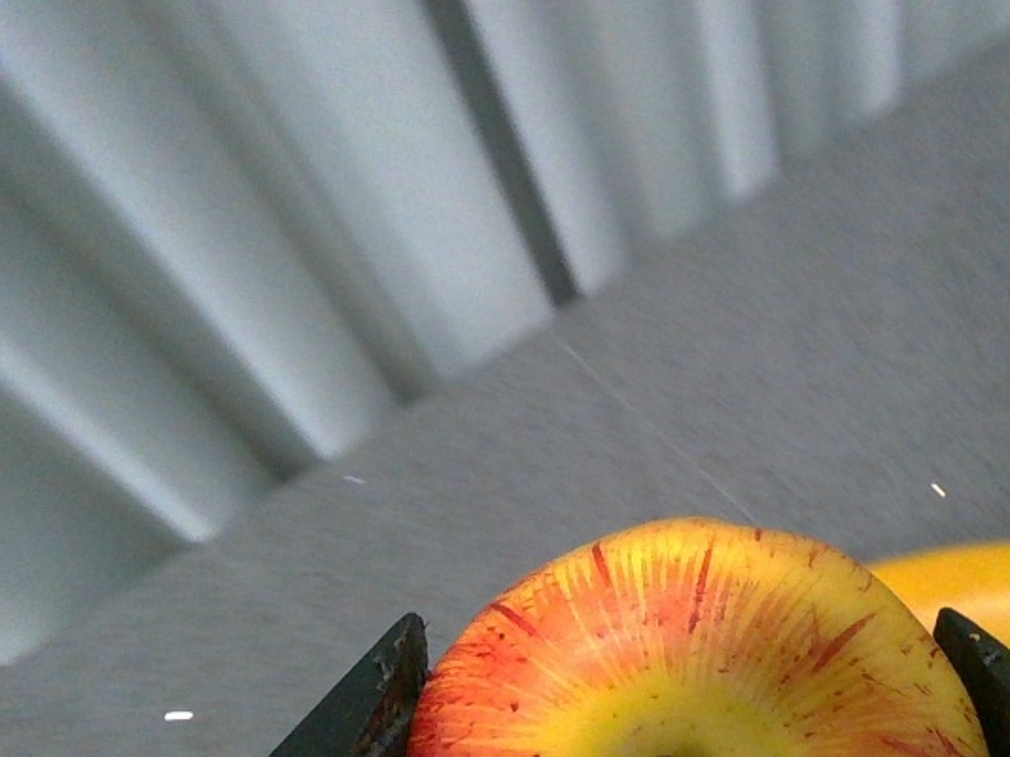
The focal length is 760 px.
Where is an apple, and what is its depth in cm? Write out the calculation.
Pixel: (700, 714)
Edge pixels: (417, 713), (973, 713)
Span in pixels = 973 - 417 = 556 px
Actual span ≈ 5.7 cm
Distance from the camera = focal length · actual span / span in pixels = 760 · 5.7 / 556 = 7.8 cm
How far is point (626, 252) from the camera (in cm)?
48.3
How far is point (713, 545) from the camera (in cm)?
8.5
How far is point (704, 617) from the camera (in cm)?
8.1
